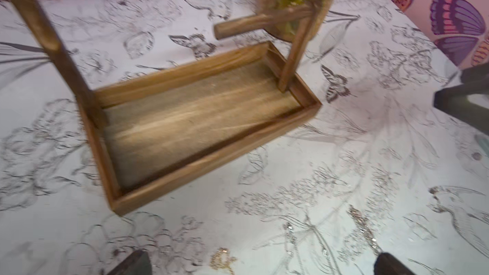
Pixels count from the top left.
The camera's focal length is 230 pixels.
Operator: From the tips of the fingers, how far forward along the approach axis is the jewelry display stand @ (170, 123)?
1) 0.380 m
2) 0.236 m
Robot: 2
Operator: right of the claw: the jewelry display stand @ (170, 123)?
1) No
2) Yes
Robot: 1
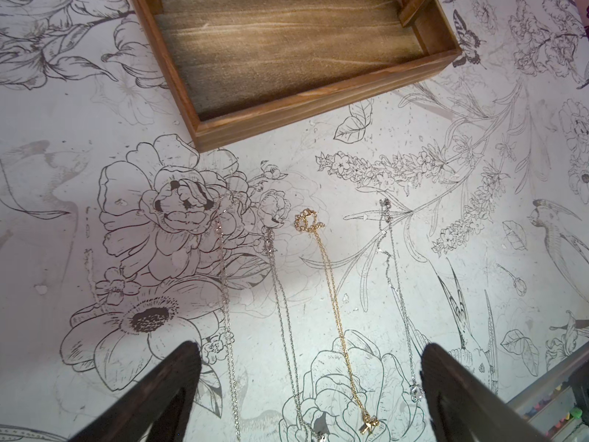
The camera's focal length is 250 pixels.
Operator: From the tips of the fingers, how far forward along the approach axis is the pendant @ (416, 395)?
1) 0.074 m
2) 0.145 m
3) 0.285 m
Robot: 1
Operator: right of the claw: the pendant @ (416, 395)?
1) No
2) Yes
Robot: 2
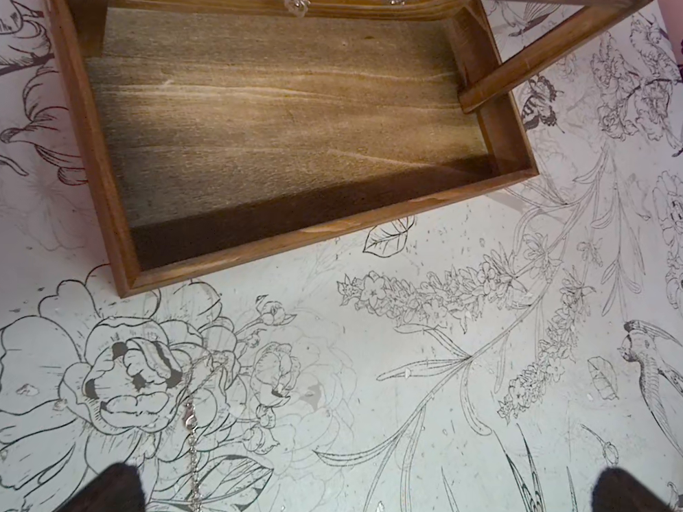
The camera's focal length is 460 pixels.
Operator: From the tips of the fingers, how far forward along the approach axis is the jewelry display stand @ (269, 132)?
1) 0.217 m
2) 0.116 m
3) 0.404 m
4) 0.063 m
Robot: 1
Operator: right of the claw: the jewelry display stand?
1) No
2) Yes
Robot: 1
